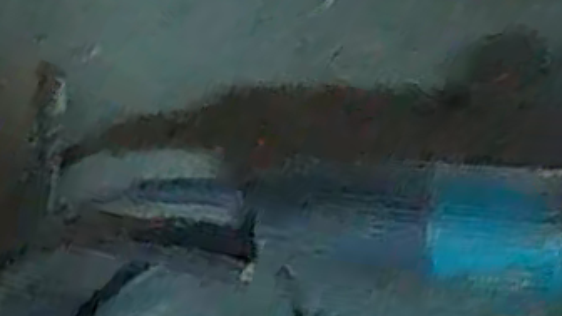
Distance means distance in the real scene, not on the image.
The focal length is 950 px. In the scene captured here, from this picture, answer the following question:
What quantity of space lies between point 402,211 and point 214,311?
11.1 centimetres

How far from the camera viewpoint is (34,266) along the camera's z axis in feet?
1.79

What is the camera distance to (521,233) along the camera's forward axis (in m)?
0.45

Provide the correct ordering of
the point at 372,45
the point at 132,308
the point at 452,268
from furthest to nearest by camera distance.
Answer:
the point at 372,45
the point at 132,308
the point at 452,268

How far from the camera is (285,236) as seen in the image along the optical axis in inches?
19.59

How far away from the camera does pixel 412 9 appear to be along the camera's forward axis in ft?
2.25

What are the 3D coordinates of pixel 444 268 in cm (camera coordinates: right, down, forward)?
(7.9, 5.4, 46.2)

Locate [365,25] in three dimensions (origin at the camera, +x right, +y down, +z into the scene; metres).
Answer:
(0.065, -0.102, 0.729)

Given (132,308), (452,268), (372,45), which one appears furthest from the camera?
(372,45)

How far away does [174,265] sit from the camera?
52.1 centimetres

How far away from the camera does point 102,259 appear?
1.764 feet

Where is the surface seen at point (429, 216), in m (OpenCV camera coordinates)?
(0.073, 0.029, 0.468)

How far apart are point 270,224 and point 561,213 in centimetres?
14.9

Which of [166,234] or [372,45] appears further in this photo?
[372,45]

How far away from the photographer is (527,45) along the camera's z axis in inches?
28.17

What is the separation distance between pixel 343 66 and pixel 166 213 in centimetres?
28.4

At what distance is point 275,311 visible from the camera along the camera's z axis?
1.614ft

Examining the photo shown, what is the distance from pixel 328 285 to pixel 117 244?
0.13 m

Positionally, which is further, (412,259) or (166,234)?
(166,234)

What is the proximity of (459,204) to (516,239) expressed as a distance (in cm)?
3.3

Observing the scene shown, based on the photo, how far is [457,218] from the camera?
46.5 cm

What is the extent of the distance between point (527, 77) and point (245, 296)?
0.35m

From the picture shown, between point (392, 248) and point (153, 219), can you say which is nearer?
point (392, 248)
